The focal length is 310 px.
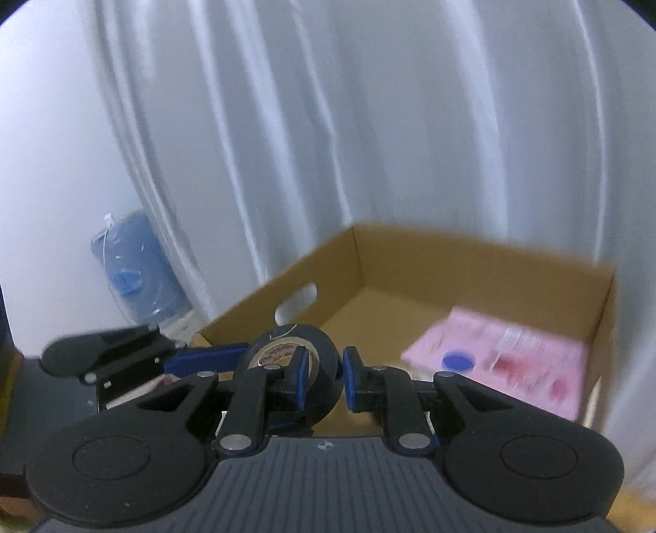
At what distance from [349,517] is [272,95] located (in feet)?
1.512

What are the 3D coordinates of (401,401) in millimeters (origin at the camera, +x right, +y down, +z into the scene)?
(19, 31, 74)

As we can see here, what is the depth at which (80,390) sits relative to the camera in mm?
83

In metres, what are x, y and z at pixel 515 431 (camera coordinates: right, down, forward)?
(0.042, 0.034, 0.053)

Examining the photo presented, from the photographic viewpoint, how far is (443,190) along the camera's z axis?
345 mm

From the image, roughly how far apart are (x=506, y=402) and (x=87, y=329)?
3.740 ft

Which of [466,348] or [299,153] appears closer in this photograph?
[466,348]

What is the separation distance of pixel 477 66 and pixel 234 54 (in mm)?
333

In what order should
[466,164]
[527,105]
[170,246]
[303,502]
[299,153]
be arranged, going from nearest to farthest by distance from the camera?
1. [303,502]
2. [527,105]
3. [466,164]
4. [299,153]
5. [170,246]

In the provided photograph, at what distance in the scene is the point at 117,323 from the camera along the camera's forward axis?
2.803ft

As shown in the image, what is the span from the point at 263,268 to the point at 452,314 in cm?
30.6

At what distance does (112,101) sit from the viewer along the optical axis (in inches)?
21.82

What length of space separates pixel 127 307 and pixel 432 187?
96.9 cm

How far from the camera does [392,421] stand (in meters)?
0.063

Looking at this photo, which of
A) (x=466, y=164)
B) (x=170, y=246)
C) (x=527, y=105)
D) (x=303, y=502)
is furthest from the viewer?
(x=170, y=246)

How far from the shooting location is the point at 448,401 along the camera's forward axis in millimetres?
74

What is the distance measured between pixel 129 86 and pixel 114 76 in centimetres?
10.2

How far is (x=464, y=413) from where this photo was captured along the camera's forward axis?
0.064 m

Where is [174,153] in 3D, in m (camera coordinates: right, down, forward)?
(-0.278, -0.233, 0.460)

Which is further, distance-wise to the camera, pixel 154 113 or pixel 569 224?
pixel 154 113

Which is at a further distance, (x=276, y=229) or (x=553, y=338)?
(x=276, y=229)

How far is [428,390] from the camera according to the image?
8.4 centimetres

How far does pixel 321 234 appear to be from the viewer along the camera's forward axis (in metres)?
0.466
